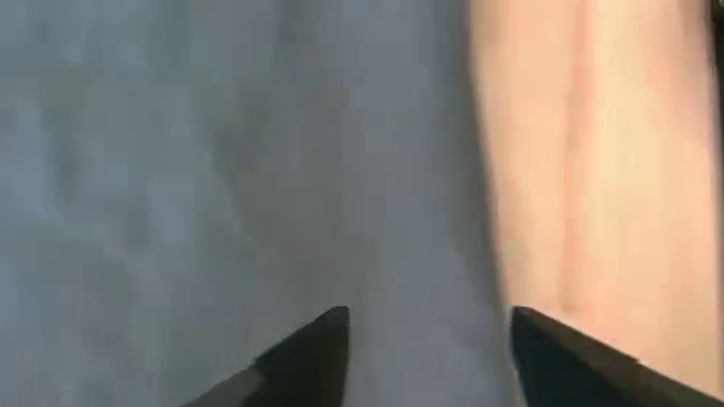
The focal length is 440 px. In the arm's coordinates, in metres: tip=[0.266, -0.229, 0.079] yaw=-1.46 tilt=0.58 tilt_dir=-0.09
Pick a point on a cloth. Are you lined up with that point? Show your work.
Cloth: at (218, 178)
Going straight down, the gripper lands at: (390, 335)
Offset right in the picture ~ -0.076 m
Offset up in the picture ~ 0.068 m
Picture right, in the arm's axes = (cos(yaw), sin(yaw)) = (cos(-1.46), sin(-1.46)) = (0.111, -0.994)
Picture up, in the arm's axes = (-sin(yaw), cos(yaw)) = (0.994, 0.111)
Move = offset right * picture right + offset up * picture up = -0.076 * (0.111, -0.994) + 0.068 * (0.994, 0.111) = (0.059, 0.083) m
New position = tip + move = (0.266, -0.229) + (0.059, 0.083) = (0.325, -0.146) m
Length of the move = sqrt(0.059**2 + 0.083**2) = 0.102 m
Lined up (within 0.02 m)? 0.102 >= 0.02, so no
